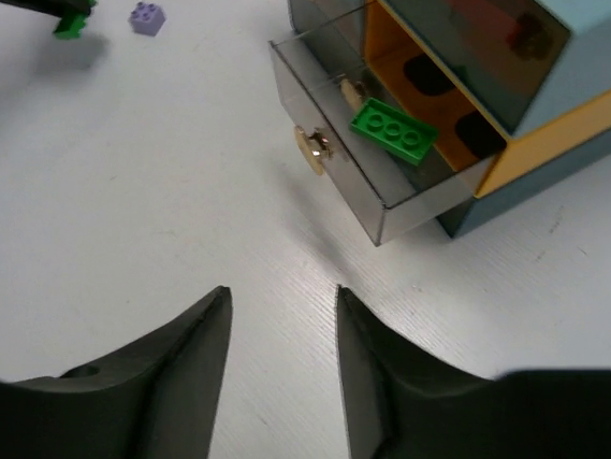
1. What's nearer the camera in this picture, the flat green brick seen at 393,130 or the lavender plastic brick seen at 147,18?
the flat green brick
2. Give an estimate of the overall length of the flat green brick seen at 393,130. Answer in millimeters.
~67 mm
